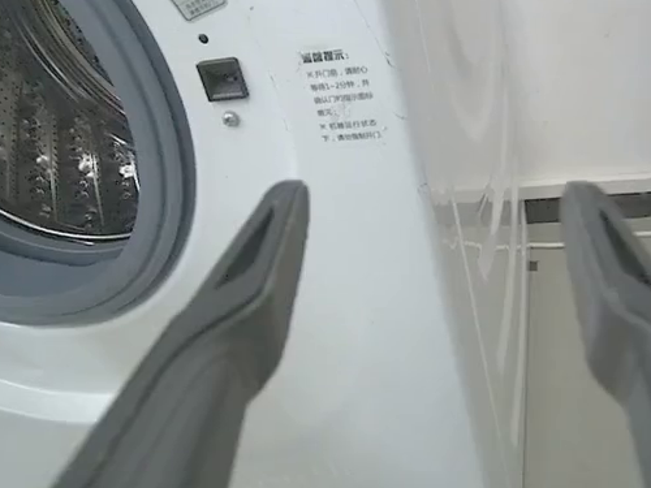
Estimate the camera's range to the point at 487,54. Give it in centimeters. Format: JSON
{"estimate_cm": 57.7}
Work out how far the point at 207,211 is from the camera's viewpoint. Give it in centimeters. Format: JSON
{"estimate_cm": 38.5}
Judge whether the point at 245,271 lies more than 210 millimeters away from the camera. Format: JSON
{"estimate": false}
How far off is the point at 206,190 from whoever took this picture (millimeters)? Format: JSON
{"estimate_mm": 375}
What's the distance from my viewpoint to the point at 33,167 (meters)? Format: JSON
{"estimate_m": 0.582}
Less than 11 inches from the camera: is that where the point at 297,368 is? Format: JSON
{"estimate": false}
